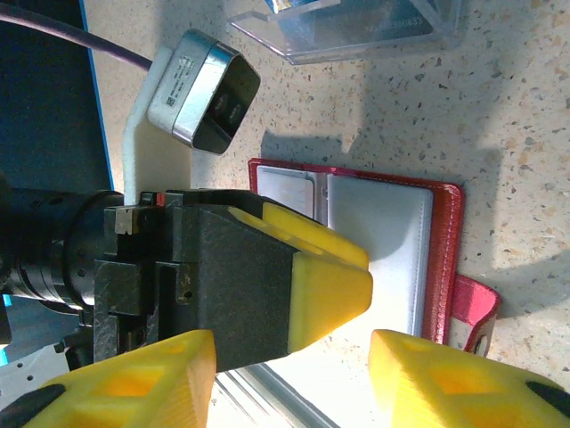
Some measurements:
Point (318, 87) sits 0.20 metres from the camera.
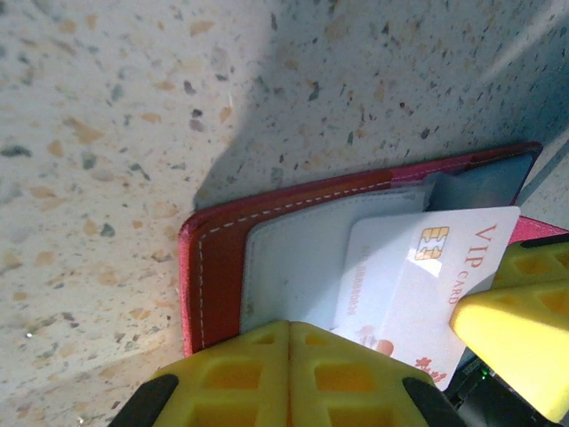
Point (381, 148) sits 0.09 metres from the camera.
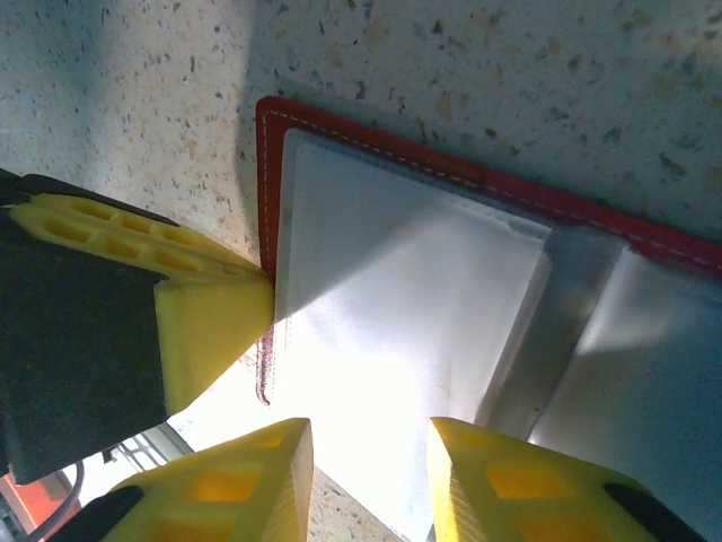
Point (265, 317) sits 0.12 metres from the camera.
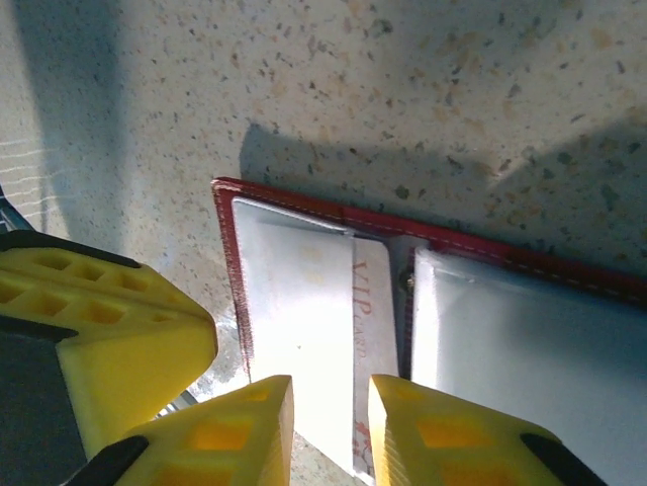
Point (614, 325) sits 0.07 metres from the camera.
